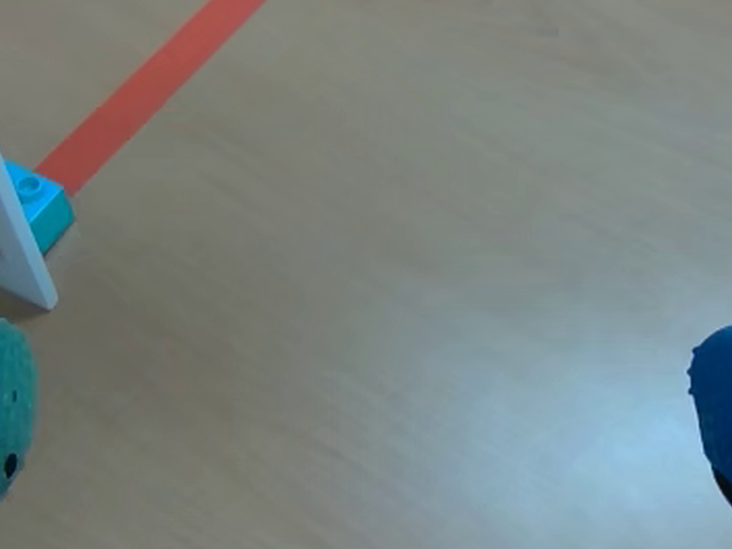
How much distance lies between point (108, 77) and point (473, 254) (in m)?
0.176

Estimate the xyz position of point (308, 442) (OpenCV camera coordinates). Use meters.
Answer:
(-0.020, 0.060, 0.289)

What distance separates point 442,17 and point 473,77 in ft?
0.124

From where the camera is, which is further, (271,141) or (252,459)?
(271,141)

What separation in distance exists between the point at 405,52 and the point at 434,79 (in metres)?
0.020

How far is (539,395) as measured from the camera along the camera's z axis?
29.9 cm

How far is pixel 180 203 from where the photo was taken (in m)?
0.336

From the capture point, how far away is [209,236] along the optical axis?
1.079ft

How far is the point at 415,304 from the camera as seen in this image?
1.035 feet

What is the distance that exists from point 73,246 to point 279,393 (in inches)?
4.02

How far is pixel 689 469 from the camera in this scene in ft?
0.939

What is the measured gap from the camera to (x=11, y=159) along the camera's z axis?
1.118 feet

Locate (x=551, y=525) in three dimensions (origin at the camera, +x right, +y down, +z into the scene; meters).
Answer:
(0.066, 0.089, 0.276)

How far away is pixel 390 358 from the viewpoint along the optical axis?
305 mm

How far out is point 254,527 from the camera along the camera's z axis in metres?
0.274

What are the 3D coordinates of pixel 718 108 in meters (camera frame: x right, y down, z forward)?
(0.165, -0.078, 0.369)

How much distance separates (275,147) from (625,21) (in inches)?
7.22

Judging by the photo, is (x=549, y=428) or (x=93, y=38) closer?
(x=549, y=428)

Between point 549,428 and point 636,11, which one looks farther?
point 636,11

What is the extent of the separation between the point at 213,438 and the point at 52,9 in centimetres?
21.9

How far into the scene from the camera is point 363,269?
1.058 ft
